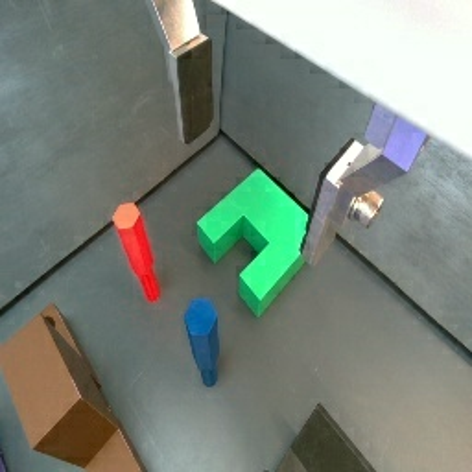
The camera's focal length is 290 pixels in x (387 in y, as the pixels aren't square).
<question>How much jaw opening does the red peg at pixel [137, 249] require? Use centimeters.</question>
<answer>About 2.0 cm across.</answer>
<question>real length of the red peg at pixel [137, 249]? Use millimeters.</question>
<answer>It measures roughly 99 mm.</answer>
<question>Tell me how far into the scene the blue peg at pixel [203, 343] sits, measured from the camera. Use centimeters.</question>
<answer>Maybe 20.0 cm.</answer>
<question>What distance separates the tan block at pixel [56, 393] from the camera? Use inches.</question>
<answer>Maybe 6.8 in.</answer>
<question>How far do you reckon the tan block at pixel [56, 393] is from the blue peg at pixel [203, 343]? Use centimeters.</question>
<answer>About 9.3 cm apart.</answer>
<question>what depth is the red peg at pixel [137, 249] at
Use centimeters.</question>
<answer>I'd say 24.9 cm.</answer>
